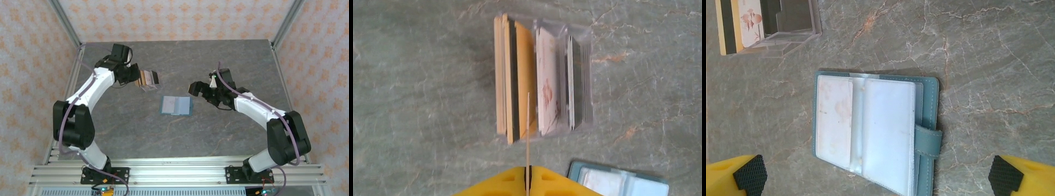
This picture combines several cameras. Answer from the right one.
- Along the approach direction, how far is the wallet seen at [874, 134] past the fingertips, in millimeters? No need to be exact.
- 98 millimeters
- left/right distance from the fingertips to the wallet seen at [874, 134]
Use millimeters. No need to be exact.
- 2 millimeters to the left
